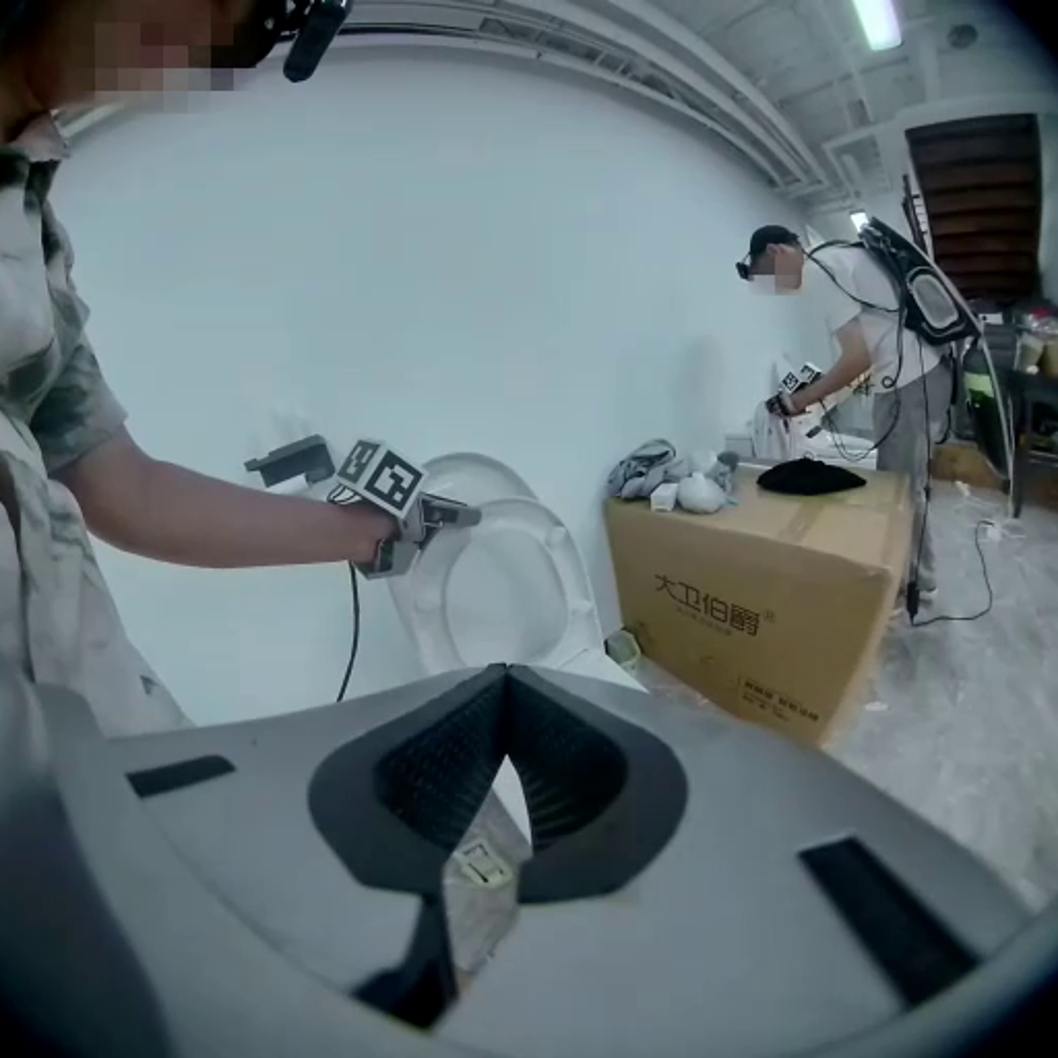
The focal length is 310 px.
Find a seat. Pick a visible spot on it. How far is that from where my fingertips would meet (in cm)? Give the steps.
Where the fingertips would meet: pixel (487, 658), depth ≈ 10.7 cm
Seat: pixel (511, 592), depth ≈ 67.5 cm
Ahead = object depth - fingertip depth = 67.5 - 10.7 = 56.8 cm
Right of the fingertips ≈ 1.6 cm
Down from the fingertips ≈ 12.5 cm
Straight-line distance = √(ahead² + right² + down²) = √(56.8² + 1.6² + 12.5²) = 58.2 cm
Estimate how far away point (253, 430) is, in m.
0.617
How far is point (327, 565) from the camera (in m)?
0.739
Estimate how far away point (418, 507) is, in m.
0.365
